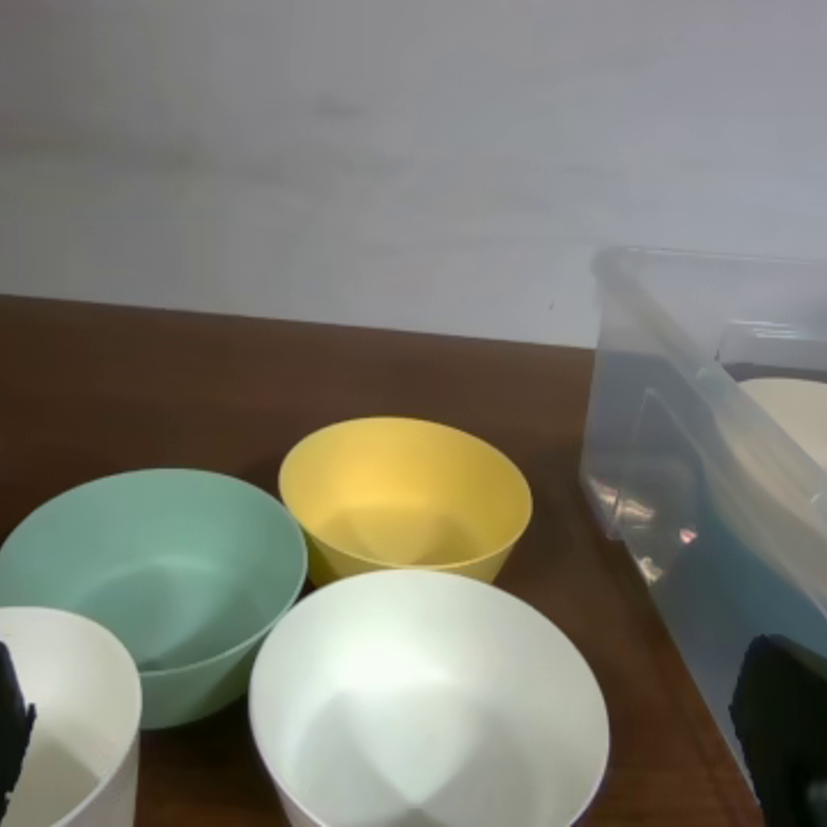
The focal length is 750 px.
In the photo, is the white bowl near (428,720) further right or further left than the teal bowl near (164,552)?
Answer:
Right.
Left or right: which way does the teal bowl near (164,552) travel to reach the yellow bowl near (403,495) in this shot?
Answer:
Right.
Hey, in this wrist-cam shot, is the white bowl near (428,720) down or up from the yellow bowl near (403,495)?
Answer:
Down.
